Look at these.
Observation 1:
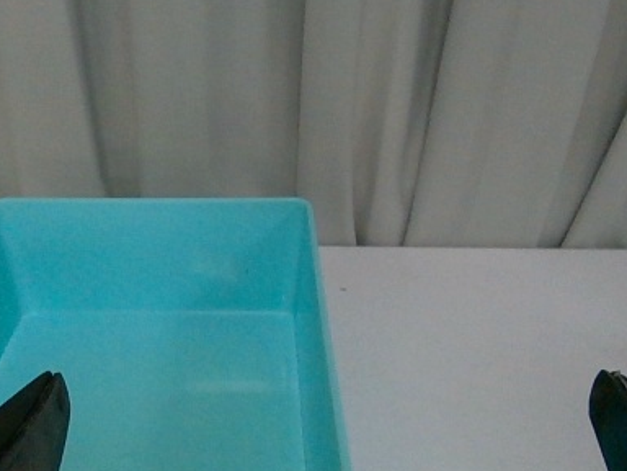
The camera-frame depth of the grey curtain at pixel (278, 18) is 509 millimetres.
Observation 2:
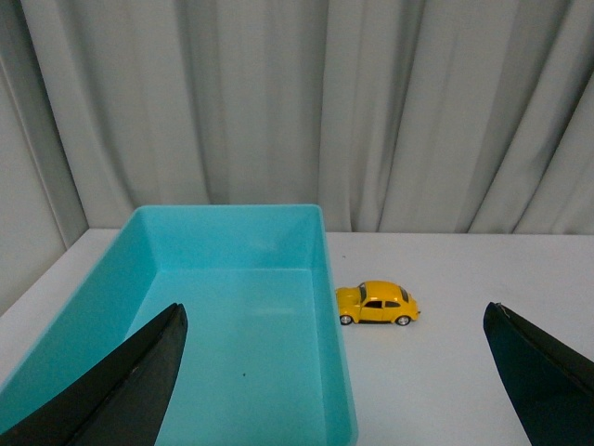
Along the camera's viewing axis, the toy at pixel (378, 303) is 428 millimetres out.
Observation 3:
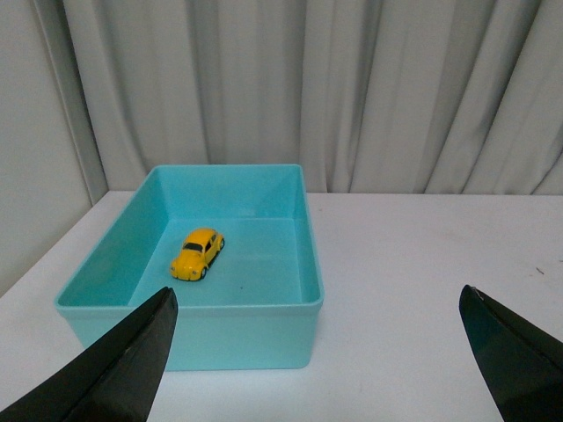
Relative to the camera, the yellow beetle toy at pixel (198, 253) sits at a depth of 462 millimetres.
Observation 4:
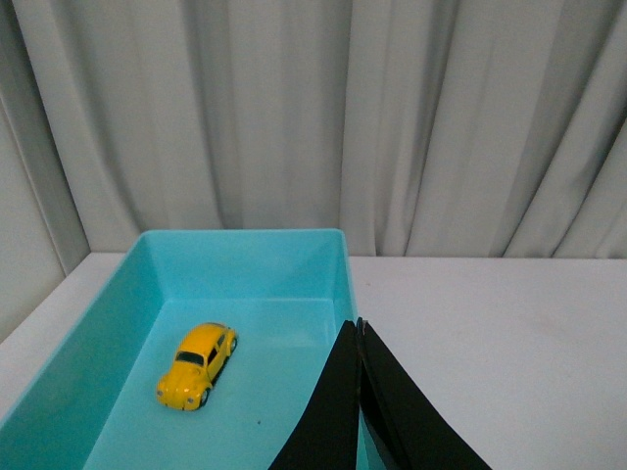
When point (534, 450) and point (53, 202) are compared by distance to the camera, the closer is point (534, 450).
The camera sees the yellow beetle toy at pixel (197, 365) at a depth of 367 millimetres.
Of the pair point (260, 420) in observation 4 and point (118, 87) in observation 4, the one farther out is point (118, 87) in observation 4.
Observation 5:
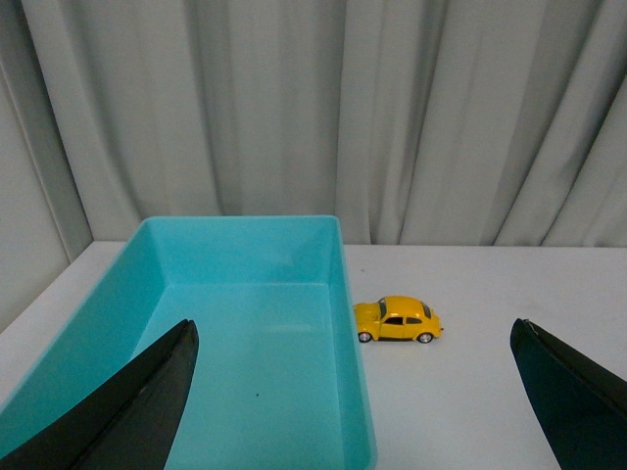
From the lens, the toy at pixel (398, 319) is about 428 millimetres away.
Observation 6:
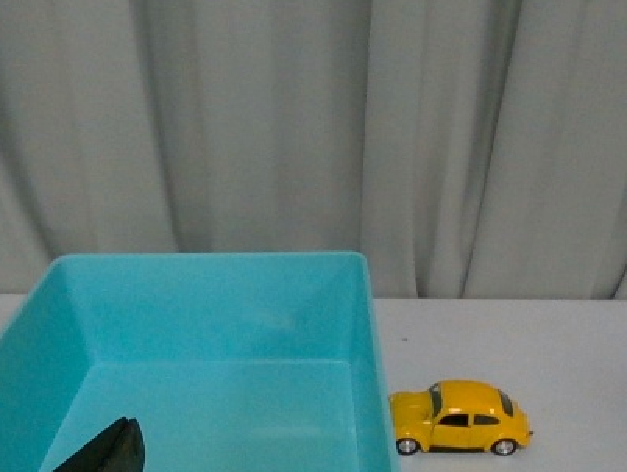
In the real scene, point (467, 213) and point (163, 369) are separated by 304 millimetres, point to point.
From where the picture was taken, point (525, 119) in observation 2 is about 502 millimetres away.
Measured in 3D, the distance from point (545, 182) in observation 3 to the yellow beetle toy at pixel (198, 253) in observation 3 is 620 millimetres.
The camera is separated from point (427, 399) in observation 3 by 334 millimetres.
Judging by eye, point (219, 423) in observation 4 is 355 millimetres from the camera.
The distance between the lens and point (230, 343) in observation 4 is 415 millimetres.
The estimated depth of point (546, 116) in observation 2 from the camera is 500 millimetres.
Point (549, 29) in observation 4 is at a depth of 420 millimetres.
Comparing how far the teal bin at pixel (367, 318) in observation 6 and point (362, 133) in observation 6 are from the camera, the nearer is the teal bin at pixel (367, 318) in observation 6.
